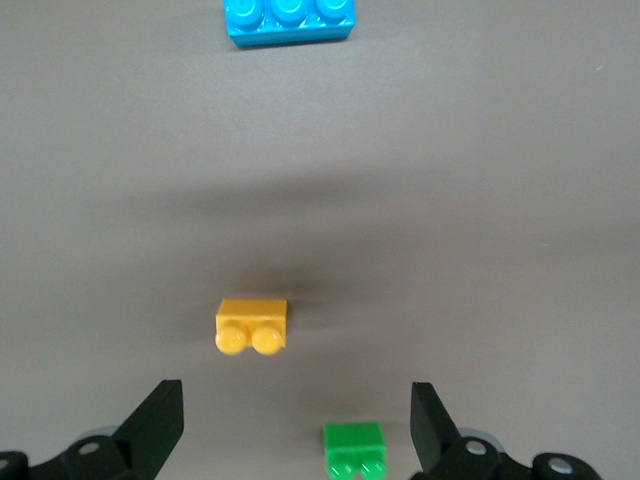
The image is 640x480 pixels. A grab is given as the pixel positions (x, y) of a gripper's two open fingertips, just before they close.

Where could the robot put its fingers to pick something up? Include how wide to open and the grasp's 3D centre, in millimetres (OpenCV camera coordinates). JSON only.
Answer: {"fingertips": [[251, 350], [252, 291]], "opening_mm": 62, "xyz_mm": [-68, 74, 368]}

